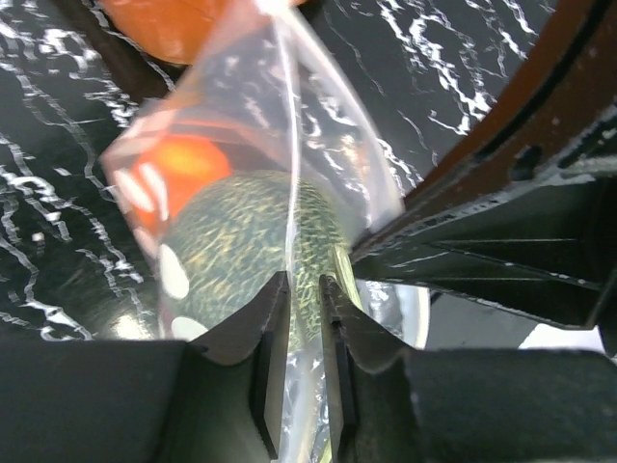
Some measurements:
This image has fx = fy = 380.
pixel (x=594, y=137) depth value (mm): 69
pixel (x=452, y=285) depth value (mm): 131
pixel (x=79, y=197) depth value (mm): 327
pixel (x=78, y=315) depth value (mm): 324
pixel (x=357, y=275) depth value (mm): 144
